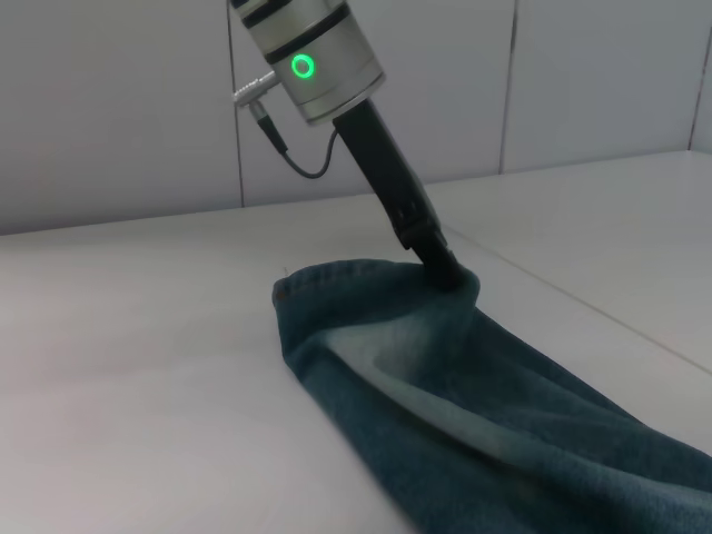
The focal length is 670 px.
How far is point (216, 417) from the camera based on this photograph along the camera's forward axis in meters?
0.441

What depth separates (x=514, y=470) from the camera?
34.4 centimetres

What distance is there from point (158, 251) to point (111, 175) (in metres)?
0.143

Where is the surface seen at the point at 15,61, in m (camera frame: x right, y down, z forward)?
(-0.361, -0.216, 0.707)

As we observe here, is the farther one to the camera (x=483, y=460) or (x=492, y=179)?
(x=492, y=179)

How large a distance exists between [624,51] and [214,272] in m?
0.729

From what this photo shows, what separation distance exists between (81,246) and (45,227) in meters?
0.093

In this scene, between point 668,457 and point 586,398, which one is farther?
point 586,398

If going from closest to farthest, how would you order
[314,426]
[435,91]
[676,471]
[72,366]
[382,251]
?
[676,471] → [314,426] → [72,366] → [382,251] → [435,91]

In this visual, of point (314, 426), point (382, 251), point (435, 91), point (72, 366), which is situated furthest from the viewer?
point (435, 91)

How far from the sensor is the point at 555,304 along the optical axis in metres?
0.606

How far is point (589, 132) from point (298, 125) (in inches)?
18.83

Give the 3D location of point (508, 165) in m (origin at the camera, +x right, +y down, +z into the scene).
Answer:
(0.220, -0.157, 1.018)

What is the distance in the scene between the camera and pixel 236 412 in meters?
0.447

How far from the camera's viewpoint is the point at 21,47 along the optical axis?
70.4cm

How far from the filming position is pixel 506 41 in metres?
0.936

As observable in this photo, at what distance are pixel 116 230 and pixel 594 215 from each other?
574 millimetres

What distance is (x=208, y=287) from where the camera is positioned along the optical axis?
63.2cm

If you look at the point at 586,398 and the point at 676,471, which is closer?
the point at 676,471

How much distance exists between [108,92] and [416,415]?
55.0 centimetres

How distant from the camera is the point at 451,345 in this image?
1.631 feet

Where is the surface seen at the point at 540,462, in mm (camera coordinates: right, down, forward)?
(87, 94, 333)

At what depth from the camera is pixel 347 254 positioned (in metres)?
0.714
